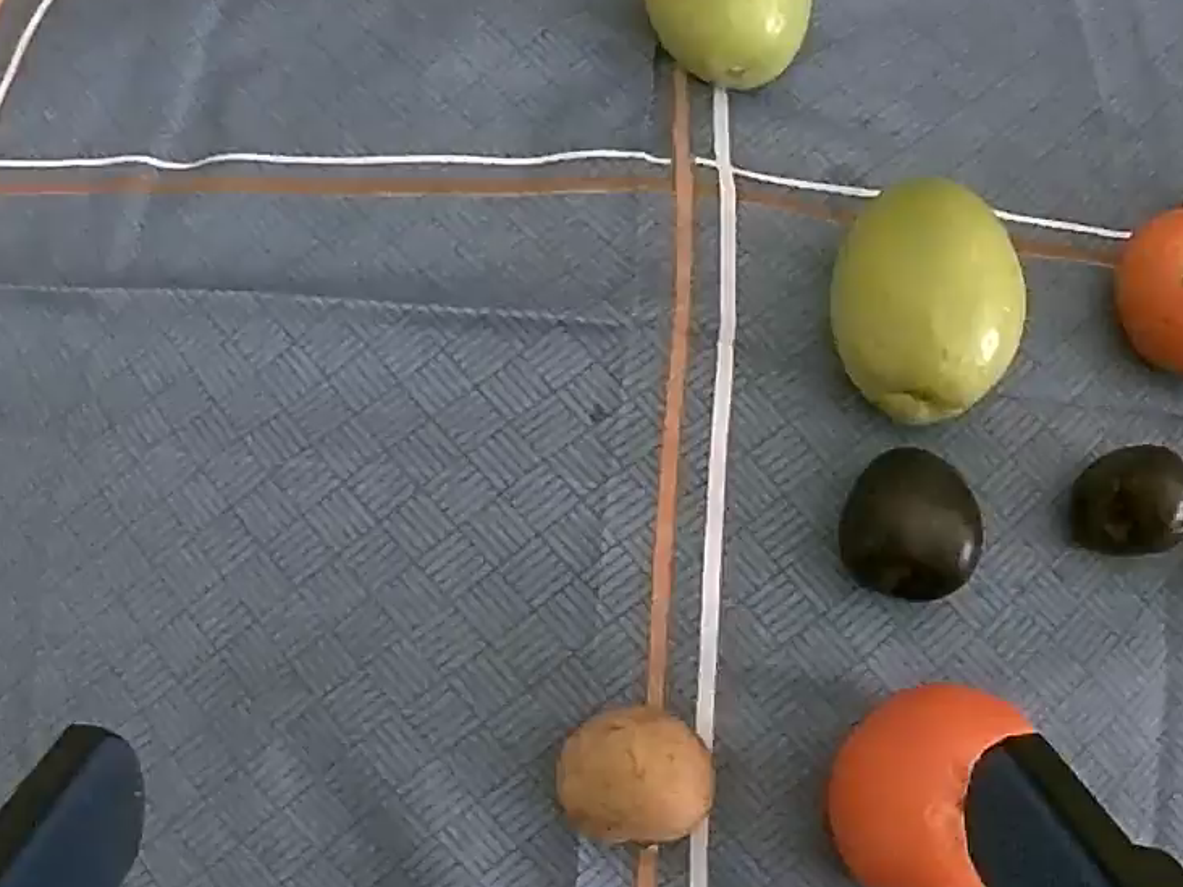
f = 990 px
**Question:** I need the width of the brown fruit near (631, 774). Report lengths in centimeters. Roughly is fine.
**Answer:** 3

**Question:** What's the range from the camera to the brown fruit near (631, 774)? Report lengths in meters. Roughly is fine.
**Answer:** 0.16

